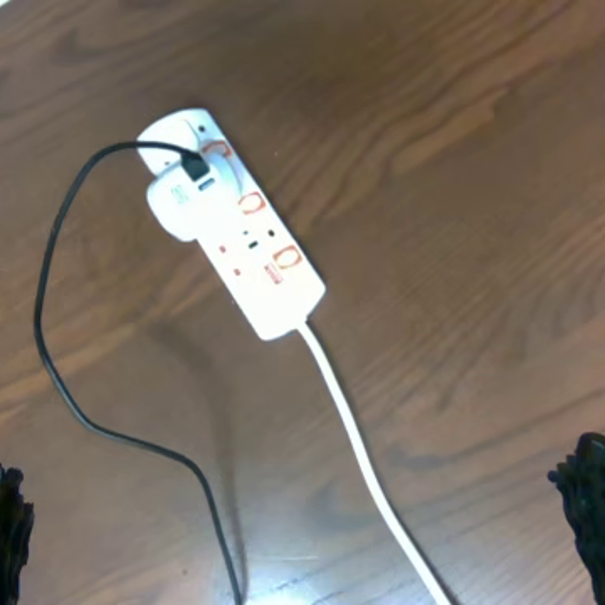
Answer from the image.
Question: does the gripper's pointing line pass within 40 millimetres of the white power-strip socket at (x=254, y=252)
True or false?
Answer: false

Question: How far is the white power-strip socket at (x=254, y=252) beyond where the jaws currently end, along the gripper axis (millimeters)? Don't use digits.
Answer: three hundred thirty-six millimetres

